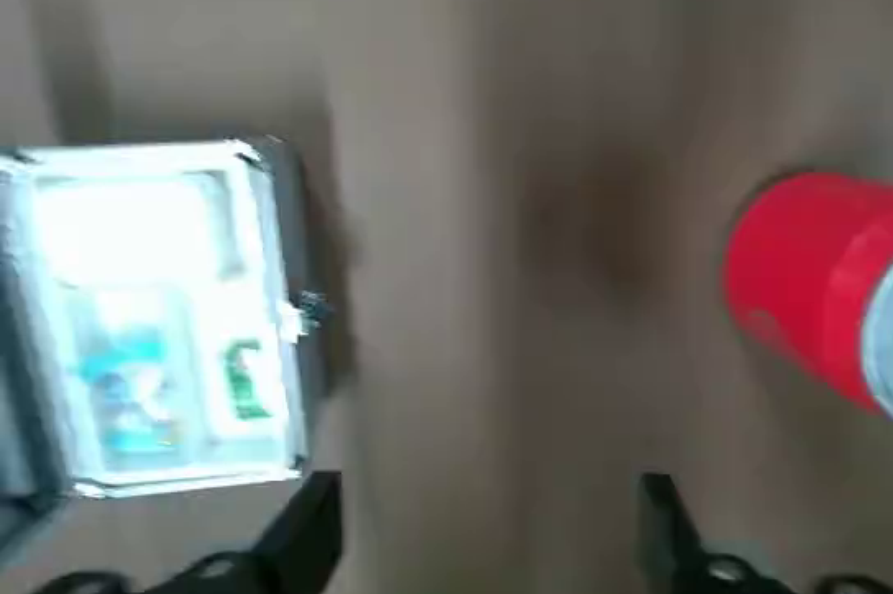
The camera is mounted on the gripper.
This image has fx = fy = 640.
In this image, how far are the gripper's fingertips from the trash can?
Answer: 38.7 centimeters
